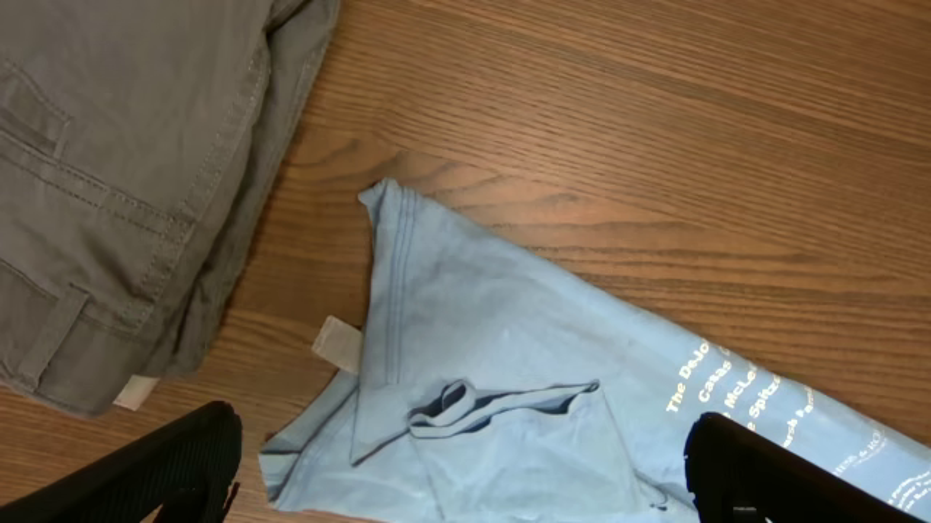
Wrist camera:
7 centimeters forward along the gripper axis — would that still leave it short of the fabric at (x=156, y=86)? -> Yes
Before approaching the fabric at (x=156, y=86), how far must I move horizontally and vertically to be lined up? -> Left: 13 centimeters / up: 5 centimeters
